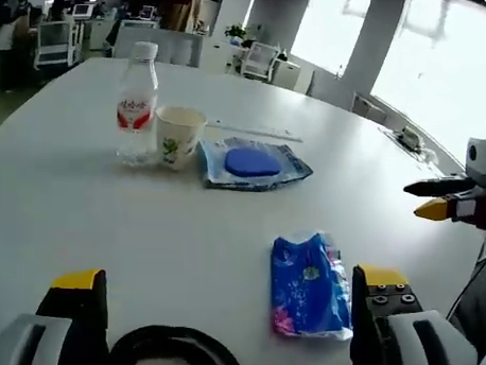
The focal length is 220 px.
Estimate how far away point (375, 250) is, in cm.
30.9
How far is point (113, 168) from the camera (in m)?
0.299
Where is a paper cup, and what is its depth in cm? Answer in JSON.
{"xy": [181, 126], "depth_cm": 28.7}
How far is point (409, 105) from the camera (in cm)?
187.3
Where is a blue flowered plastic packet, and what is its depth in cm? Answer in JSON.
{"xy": [311, 287], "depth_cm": 21.8}
